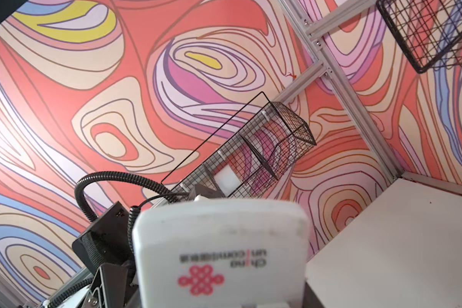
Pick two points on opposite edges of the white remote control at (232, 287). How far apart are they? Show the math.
Real size ~ 4.7 cm
Opposite edges: (139, 287), (303, 287)
Size in the image = 303 - 139 = 164 px
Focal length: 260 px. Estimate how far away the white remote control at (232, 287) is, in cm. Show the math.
Distance = focal length * real size / size in the image = 260 * 4.7 / 164 = 7.5 cm
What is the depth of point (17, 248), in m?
0.666
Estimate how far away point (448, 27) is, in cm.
41.7
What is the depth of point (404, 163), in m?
0.737
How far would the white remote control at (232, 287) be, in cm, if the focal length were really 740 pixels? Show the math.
Distance = focal length * real size / size in the image = 740 * 4.7 / 164 = 21.2 cm
